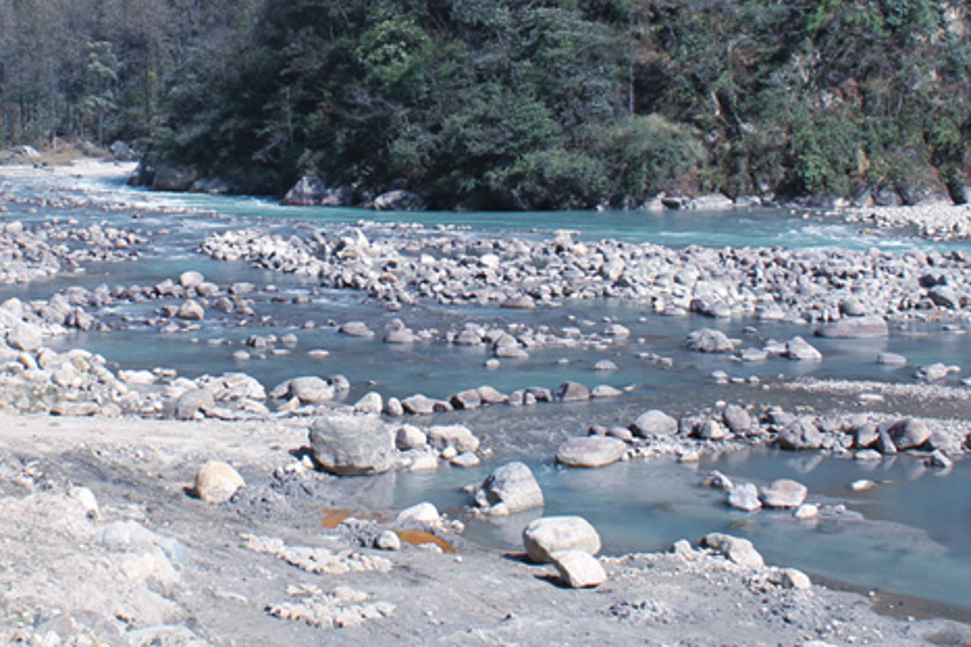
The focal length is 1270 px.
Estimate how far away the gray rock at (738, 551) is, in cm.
734.0
